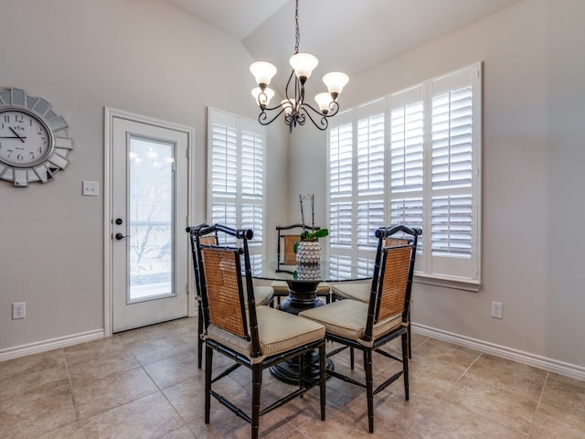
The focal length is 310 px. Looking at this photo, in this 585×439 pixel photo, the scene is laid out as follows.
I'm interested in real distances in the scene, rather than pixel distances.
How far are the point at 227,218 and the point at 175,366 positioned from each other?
1759mm

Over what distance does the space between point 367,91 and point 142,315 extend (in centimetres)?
335

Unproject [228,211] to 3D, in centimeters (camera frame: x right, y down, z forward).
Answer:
(-76, -9, 365)

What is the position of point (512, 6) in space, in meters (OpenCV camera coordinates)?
(1.72, -1.66, 2.38)

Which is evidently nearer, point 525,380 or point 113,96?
point 525,380

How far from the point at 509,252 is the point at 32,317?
3.87 metres

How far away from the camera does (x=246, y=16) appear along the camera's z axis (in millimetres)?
3416

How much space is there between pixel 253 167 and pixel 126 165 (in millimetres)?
1472

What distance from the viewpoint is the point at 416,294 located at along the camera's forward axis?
300 centimetres

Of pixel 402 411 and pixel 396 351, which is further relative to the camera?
pixel 396 351

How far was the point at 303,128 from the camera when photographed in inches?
163

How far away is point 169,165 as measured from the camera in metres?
3.23

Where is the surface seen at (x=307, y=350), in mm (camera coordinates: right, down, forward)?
(80, 695, 1618)

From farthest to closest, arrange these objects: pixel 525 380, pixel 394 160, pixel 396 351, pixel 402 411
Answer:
pixel 394 160 → pixel 396 351 → pixel 525 380 → pixel 402 411

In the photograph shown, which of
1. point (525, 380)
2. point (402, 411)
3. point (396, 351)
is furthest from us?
point (396, 351)

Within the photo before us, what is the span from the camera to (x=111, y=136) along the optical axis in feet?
9.23

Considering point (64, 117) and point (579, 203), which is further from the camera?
point (64, 117)

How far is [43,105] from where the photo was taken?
2.46 meters

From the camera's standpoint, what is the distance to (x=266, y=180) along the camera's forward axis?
4062 millimetres

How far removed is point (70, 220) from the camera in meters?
2.63

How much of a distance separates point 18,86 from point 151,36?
1.28m

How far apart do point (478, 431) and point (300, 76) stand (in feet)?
7.71

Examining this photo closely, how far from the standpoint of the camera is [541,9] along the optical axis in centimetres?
226
